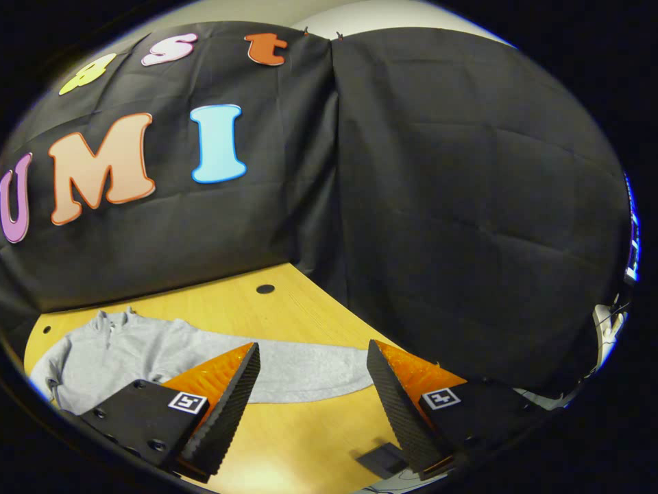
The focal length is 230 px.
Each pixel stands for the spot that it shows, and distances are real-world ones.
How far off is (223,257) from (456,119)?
2.902 ft

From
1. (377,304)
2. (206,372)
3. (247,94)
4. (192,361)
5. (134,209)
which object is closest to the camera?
(206,372)

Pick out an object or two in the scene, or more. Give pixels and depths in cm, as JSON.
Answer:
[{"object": "sleeve", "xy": [297, 374], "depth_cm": 30.9}]

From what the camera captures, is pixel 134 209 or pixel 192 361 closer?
pixel 192 361

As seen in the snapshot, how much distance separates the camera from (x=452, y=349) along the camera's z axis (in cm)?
65.6

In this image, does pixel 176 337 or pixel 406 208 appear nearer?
pixel 176 337

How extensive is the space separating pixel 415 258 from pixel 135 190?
0.942m

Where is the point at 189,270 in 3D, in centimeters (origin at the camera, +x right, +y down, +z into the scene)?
(-42.4, 8.0, 57.0)

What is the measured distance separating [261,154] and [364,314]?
88.0 cm

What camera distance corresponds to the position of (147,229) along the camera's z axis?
1.566ft

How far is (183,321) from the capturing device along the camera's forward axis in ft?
1.317

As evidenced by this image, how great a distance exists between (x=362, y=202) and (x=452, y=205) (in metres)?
0.359

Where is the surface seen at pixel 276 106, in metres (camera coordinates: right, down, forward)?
(-0.184, -0.605, 0.655)

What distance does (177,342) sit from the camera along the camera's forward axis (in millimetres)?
334

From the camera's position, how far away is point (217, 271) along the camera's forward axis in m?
0.633

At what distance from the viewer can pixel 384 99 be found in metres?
0.618

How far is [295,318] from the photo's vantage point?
0.470m

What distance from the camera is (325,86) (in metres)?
0.730
